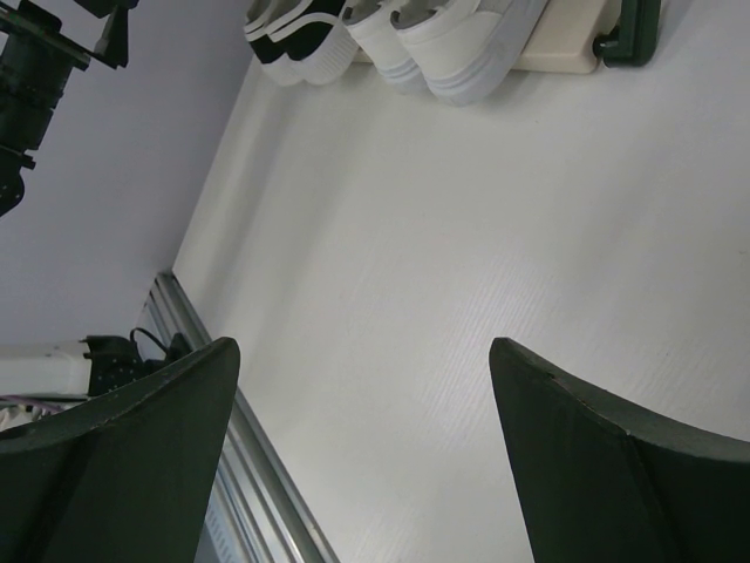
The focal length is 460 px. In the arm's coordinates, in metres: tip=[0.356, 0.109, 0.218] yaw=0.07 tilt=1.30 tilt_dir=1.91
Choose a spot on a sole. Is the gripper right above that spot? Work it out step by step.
Sole: at (475, 81)
Going straight down, the gripper lands at: (590, 390)
Gap right in the picture ≈ -0.032 m
Gap up in the picture ≈ 0.224 m
Picture right, in the arm's axes = (cos(yaw), sin(yaw)) = (cos(0.07), sin(0.07)) = (0.998, 0.070)
Picture up, in the arm's axes = (-sin(yaw), cos(yaw)) = (-0.070, 0.998)
Move = gap right × picture right + gap up × picture up = -0.032 × (0.998, 0.070) + 0.224 × (-0.070, 0.998) = (-0.048, 0.221) m
Target = tip + move = (0.356, 0.109) + (-0.048, 0.221) = (0.308, 0.330) m
Distance to move = √((-0.048)² + 0.221²) = 0.226 m
Lined up (within 0.02 m)? 0.226 ≥ 0.02, so no
